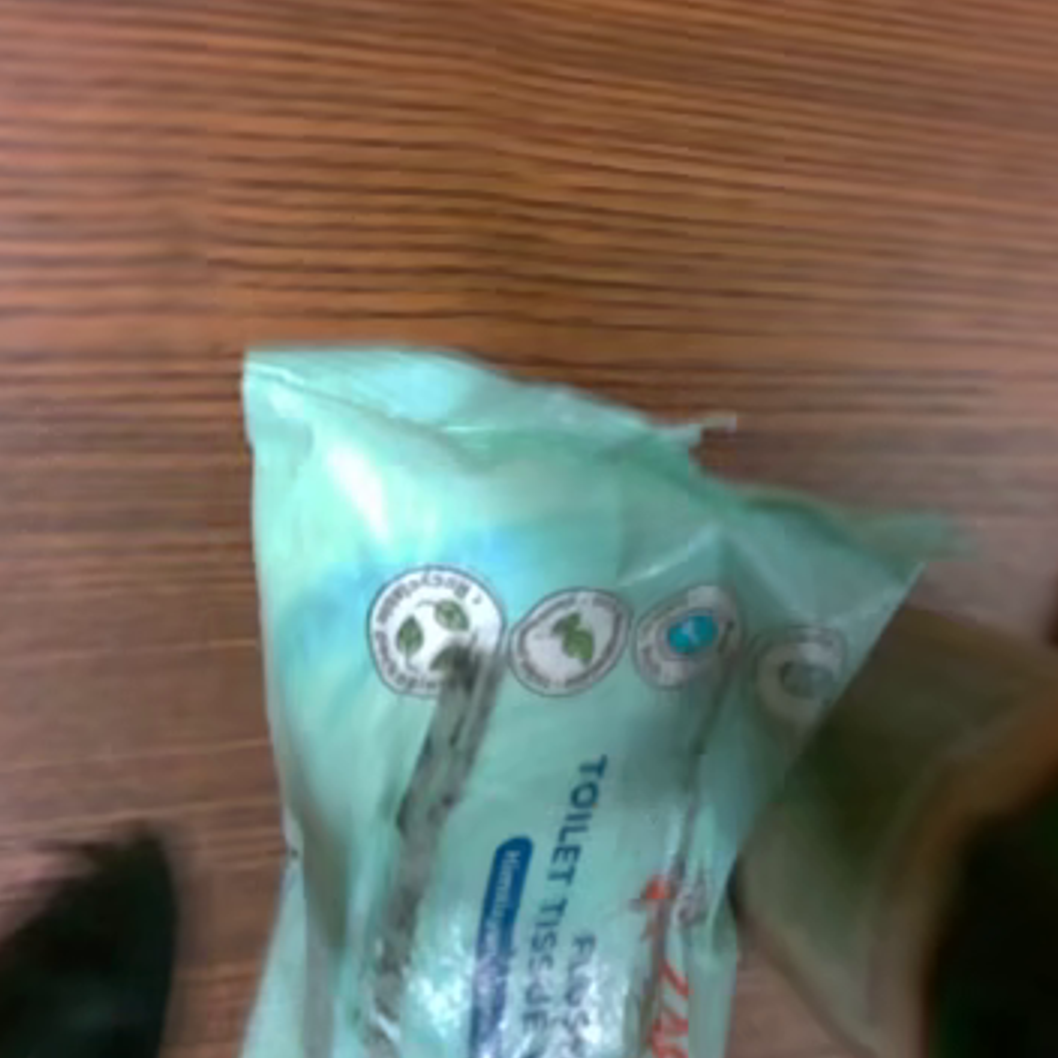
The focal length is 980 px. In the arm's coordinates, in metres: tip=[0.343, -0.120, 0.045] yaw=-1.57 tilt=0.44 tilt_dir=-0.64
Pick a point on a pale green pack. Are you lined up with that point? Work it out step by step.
Pale green pack: pixel (494, 521)
Going straight down, the gripper lands at: (523, 773)
Gap right in the image ≈ -0.004 m
Gap up in the image ≈ 0.032 m
Image right, in the arm's axes = (cos(yaw), sin(yaw)) = (cos(-1.57), sin(-1.57)) = (0.001, -1.000)
Image up, in the arm's axes = (-sin(yaw), cos(yaw)) = (1.000, 0.001)
Move = gap right × image right + gap up × image up = -0.004 × (0.001, -1.000) + 0.032 × (1.000, 0.001) = (0.032, 0.004) m
Target = tip + move = (0.343, -0.120) + (0.032, 0.004) = (0.375, -0.116) m
Length of the move = √(0.032² + 0.004²) = 0.032 m
Lined up (within 0.02 m)? 0.032 ≥ 0.02, so no
